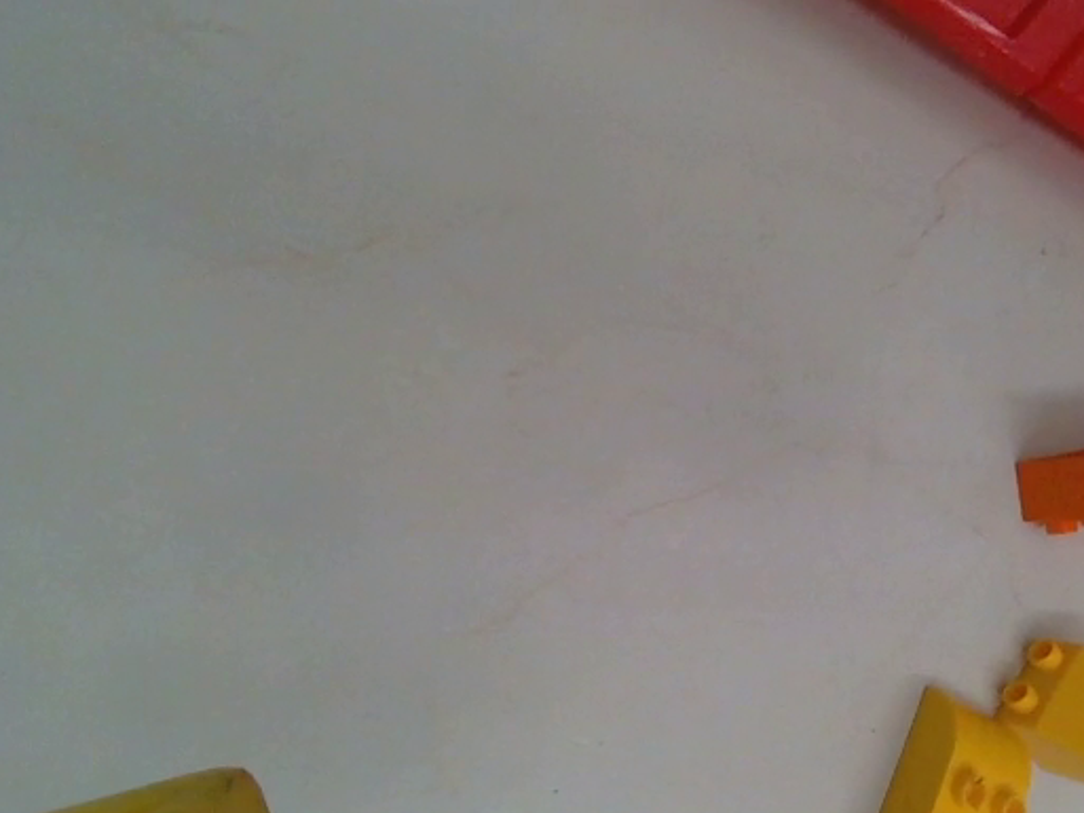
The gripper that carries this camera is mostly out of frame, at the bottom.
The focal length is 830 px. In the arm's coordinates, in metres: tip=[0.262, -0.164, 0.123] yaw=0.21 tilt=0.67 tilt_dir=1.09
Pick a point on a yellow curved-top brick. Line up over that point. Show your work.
Yellow curved-top brick: pixel (954, 809)
Going straight down, the gripper lands at: (471, 680)
Gap right in the image ≈ 0.125 m
Gap up in the image ≈ -0.043 m
Image right, in the arm's axes = (cos(yaw), sin(yaw)) = (cos(0.21), sin(0.21)) = (0.978, 0.208)
Image up, in the arm's axes = (-sin(yaw), cos(yaw)) = (-0.208, 0.978)
Move = gap right × image right + gap up × image up = 0.125 × (0.978, 0.208) + (-0.043) × (-0.208, 0.978) = (0.131, -0.016) m
New position = tip + move = (0.262, -0.164) + (0.131, -0.016) = (0.393, -0.180) m
Distance to move = √(0.131² + (-0.016)²) = 0.132 m
Lined up already (within 0.02 m)? 0.132 ≥ 0.02, so no
